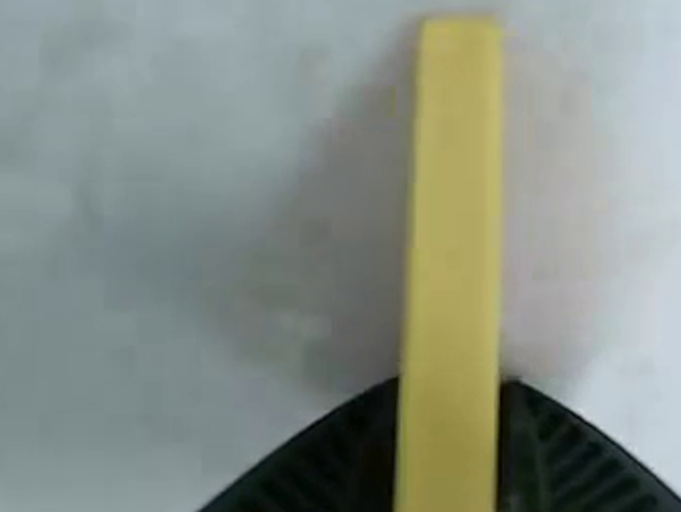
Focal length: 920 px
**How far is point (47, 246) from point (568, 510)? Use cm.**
Point (47, 246) and point (568, 510) are 7.9 cm apart.

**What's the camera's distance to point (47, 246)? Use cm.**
The distance between the lens and point (47, 246) is 13.3 cm.

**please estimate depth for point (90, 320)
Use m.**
Measured from the camera, point (90, 320) is 0.138 m away.

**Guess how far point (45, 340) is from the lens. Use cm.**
Point (45, 340) appears at a camera distance of 14.1 cm.

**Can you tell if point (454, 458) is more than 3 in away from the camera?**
Yes

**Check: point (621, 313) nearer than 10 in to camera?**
Yes

